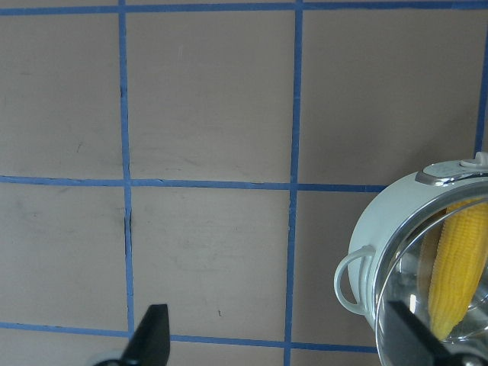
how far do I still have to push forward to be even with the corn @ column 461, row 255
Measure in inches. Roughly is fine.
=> 9 inches
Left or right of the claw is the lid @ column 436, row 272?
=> right
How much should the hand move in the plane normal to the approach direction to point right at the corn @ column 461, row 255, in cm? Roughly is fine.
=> 23 centimeters right / 5 centimeters down
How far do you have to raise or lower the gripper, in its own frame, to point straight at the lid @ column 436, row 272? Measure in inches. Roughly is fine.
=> 3 inches down
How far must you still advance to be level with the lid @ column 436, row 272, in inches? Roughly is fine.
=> 10 inches
